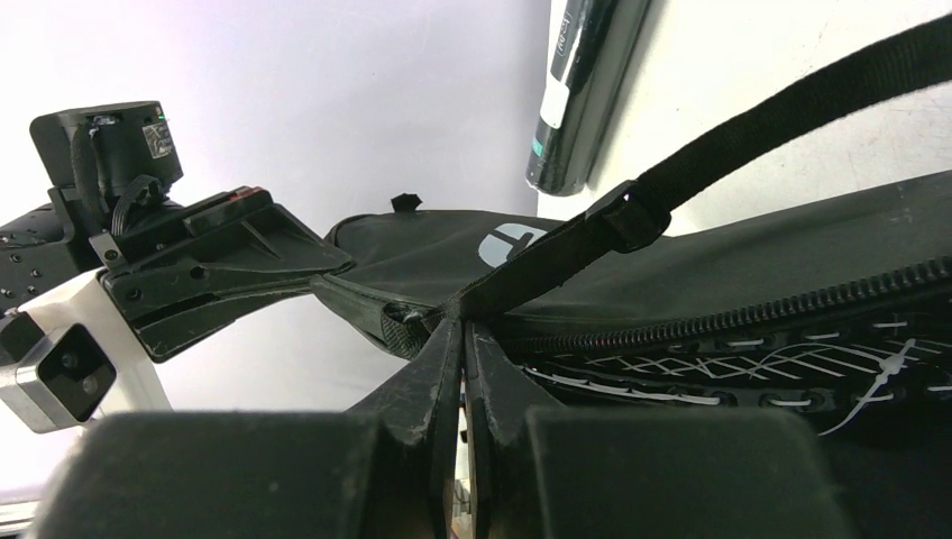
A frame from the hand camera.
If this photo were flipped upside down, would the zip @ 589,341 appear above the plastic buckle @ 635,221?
yes
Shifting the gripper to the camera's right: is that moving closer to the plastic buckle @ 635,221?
yes
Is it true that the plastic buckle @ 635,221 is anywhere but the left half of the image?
yes
